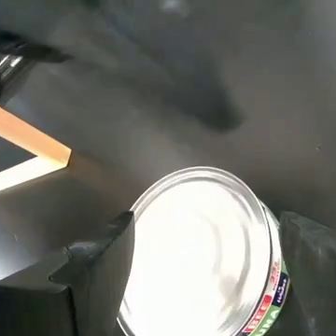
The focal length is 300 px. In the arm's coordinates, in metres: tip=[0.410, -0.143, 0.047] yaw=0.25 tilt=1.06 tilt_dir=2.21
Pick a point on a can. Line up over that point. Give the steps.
Can: pixel (199, 252)
Going straight down, the gripper lands at: (241, 244)
Offset right in the picture ≈ -0.022 m
Offset up in the picture ≈ 0.000 m
Picture right, in the arm's axes = (cos(yaw), sin(yaw)) = (cos(0.25), sin(0.25)) = (0.969, 0.247)
Picture up, in the arm's axes = (-sin(yaw), cos(yaw)) = (-0.247, 0.969)
Move = offset right * picture right + offset up * picture up = -0.022 * (0.969, 0.247) + 0.000 * (-0.247, 0.969) = (-0.021, -0.005) m
Goal = tip + move = (0.410, -0.143) + (-0.021, -0.005) = (0.389, -0.148) m
Distance to move = sqrt((-0.021)^2 + (-0.005)^2) = 0.022 m
Lined up before moving (within 0.02 m)? 0.022 >= 0.02, so no
